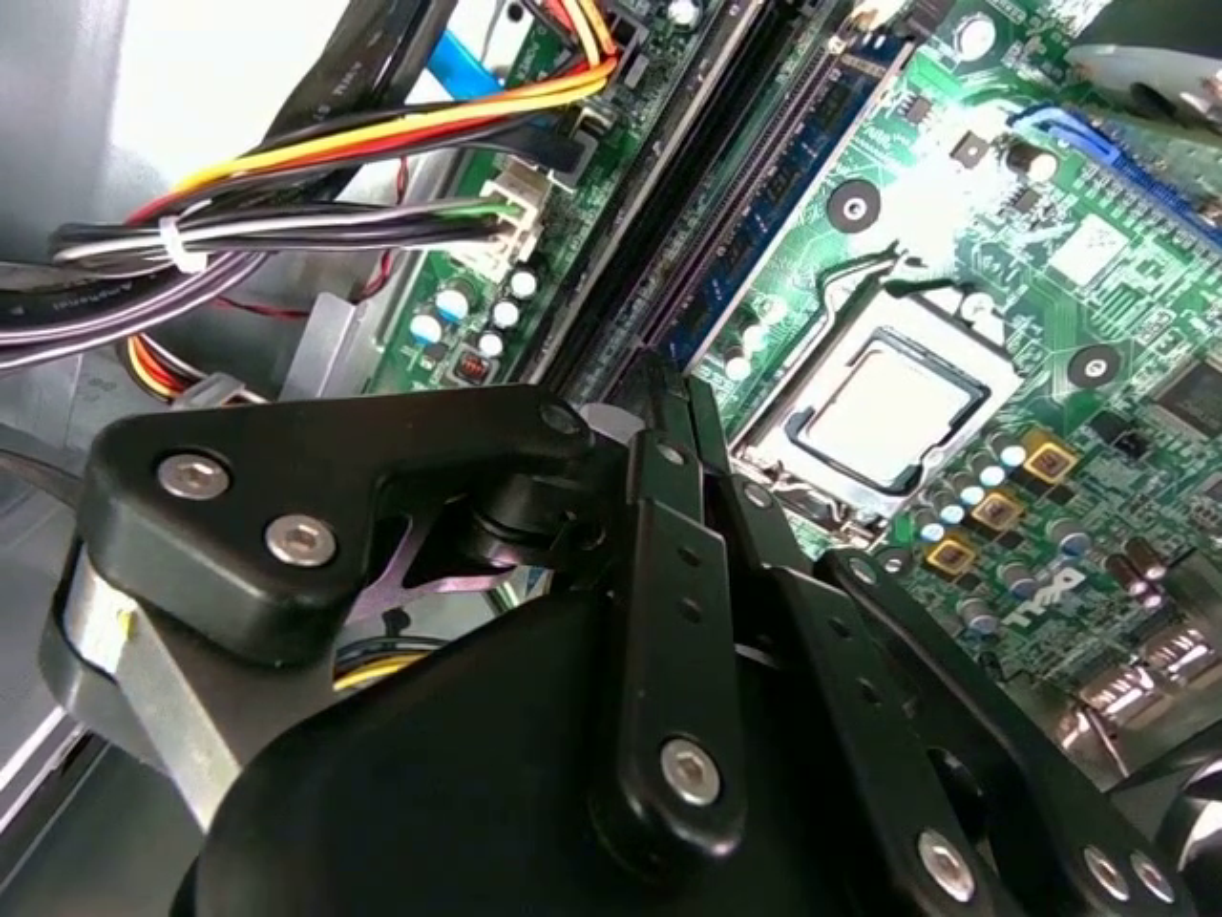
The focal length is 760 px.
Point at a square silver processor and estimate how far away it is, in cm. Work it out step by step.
Position in the image: (905, 381)
Endpoints: (816, 490), (959, 312)
Size in the image = sqrt((959 - 816)**2 + (490 - 312)**2) = 228 px
Actual size ~ 5.7 cm
Distance = focal length * actual size / size in the image = 760 * 5.7 / 228 = 19.0 cm
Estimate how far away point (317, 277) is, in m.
0.204
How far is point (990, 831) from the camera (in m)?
0.090
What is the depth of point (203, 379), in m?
0.190
